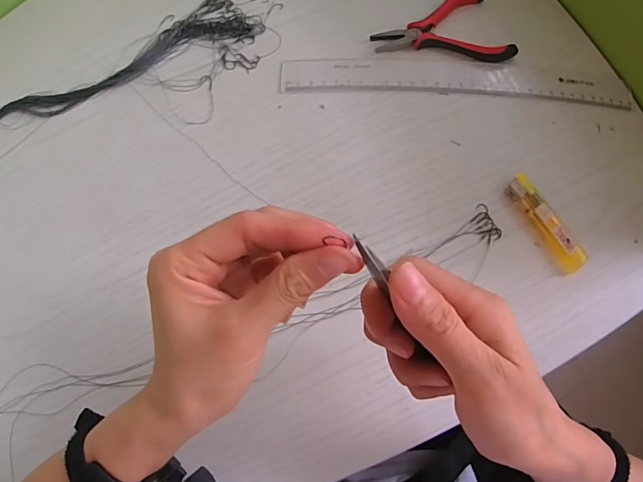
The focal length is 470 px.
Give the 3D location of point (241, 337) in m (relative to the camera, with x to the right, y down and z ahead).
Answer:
(-0.033, 0.039, 0.186)

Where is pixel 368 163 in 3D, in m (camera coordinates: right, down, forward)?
(0.035, -0.058, 0.342)

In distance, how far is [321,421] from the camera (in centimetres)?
29.6

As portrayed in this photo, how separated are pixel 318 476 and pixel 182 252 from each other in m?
0.188

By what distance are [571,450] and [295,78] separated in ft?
1.062

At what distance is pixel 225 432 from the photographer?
0.975ft

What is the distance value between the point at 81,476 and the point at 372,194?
0.873 ft

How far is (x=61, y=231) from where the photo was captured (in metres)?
0.347

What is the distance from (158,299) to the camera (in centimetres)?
19.2

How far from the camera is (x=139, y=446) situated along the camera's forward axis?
8.09 inches

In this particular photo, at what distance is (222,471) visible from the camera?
29.1cm

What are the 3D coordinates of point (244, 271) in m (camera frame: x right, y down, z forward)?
(-0.037, 0.015, 0.224)

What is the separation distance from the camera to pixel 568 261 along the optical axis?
302 millimetres

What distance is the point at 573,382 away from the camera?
100.6 centimetres

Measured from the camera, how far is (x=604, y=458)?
0.201 metres
